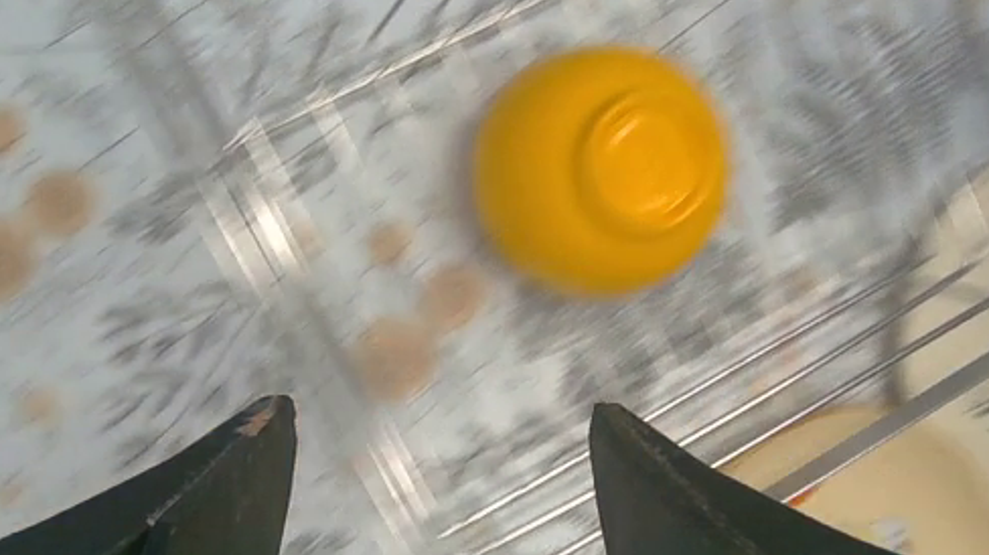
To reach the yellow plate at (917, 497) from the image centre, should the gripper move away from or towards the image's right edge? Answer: Towards.
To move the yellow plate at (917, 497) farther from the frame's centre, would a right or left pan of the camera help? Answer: Left.
